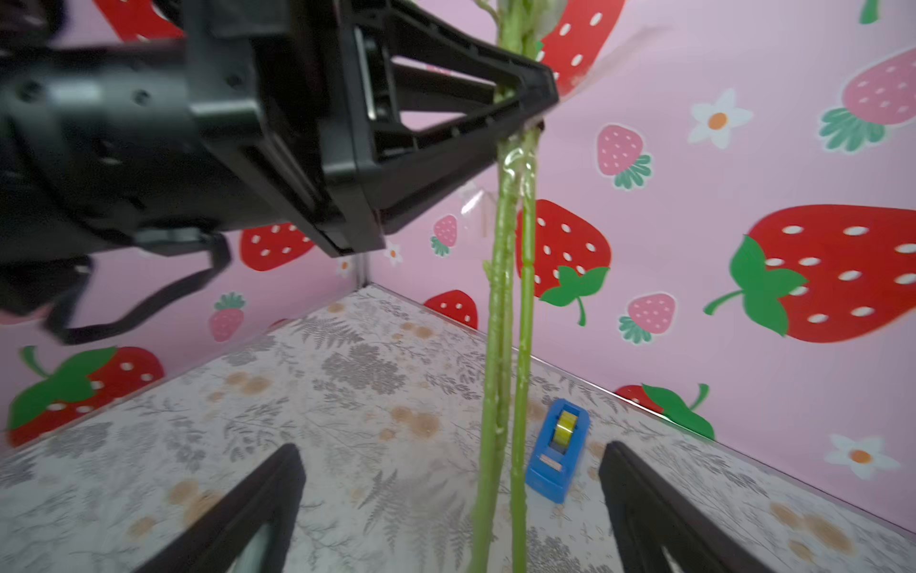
sideways offset of the yellowish tape roll from fingertips - 15.1 cm to the right
tool tip to the yellowish tape roll along axis - 24.5 cm
